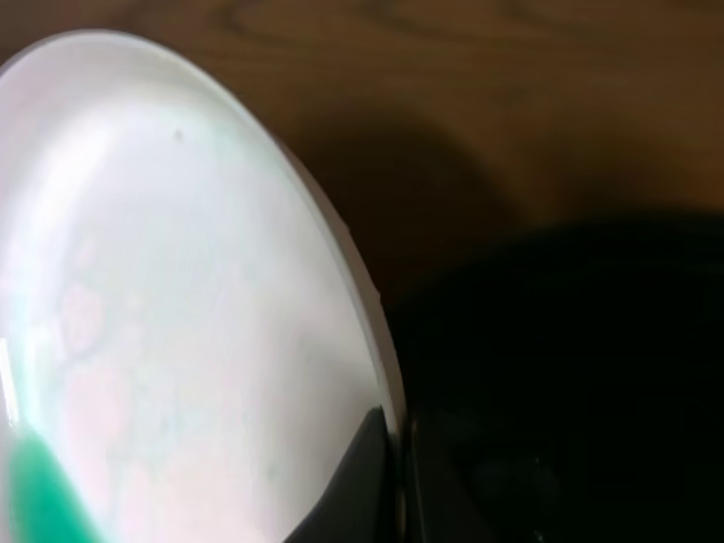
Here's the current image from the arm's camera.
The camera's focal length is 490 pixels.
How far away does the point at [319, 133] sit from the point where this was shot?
Its depth is about 30.5cm.
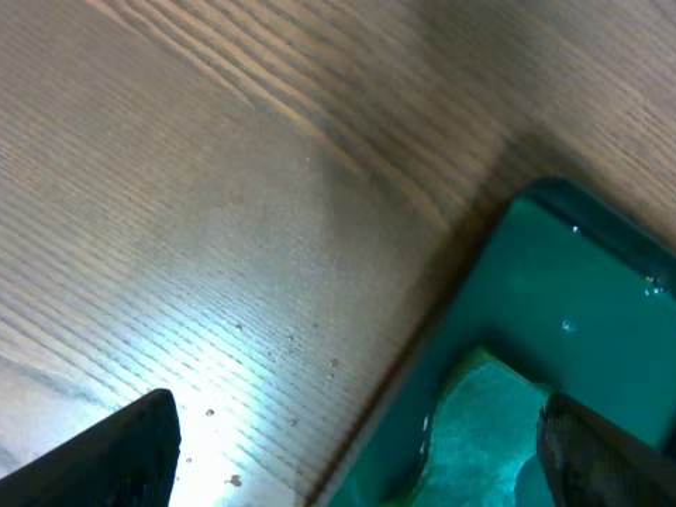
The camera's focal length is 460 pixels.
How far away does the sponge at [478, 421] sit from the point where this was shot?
Its depth is about 24.7cm.
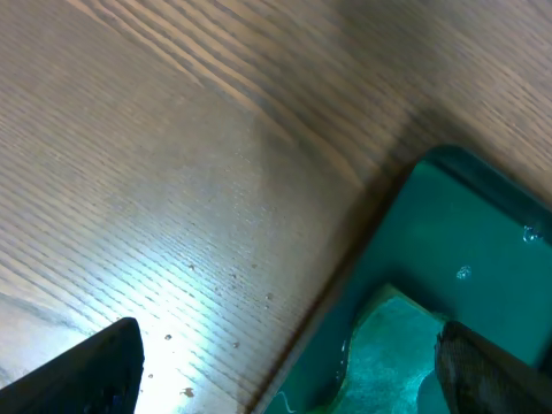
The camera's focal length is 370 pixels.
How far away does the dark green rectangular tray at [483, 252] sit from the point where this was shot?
Its depth is about 27.9cm.
